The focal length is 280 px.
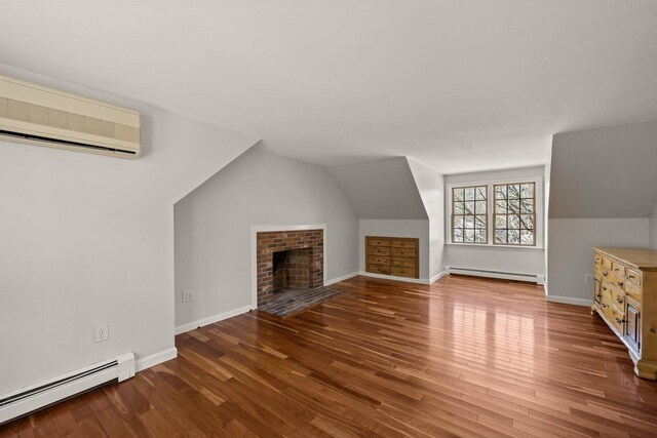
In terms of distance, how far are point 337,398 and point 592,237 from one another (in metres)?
4.33

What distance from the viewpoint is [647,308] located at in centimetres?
231

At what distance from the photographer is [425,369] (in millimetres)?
2381

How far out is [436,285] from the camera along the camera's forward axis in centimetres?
527

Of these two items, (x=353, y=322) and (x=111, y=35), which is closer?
(x=111, y=35)

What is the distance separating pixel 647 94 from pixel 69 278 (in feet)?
15.2

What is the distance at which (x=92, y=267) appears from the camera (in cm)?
217

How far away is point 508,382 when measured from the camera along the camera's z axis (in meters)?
2.19

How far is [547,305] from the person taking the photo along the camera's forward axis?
13.3ft

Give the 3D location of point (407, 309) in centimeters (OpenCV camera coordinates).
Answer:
(112, 128, 395)

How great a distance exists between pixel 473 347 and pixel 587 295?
102 inches

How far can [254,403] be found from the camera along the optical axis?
1.98 metres

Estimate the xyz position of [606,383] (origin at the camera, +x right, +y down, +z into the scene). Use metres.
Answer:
(2.17, 1.28, 2.16)

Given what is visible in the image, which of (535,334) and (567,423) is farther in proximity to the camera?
(535,334)

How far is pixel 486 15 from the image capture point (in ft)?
4.33

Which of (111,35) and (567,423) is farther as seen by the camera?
(567,423)

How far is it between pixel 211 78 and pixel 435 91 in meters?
1.65

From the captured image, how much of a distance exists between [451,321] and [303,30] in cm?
347

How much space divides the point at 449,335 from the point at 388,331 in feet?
2.14

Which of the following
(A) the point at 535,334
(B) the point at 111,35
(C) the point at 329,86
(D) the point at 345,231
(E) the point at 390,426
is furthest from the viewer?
(D) the point at 345,231

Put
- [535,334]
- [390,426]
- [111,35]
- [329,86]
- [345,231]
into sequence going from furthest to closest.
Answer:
[345,231], [535,334], [329,86], [390,426], [111,35]

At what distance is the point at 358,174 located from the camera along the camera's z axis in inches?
200

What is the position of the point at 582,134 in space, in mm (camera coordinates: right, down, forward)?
(2802, -928, 3061)
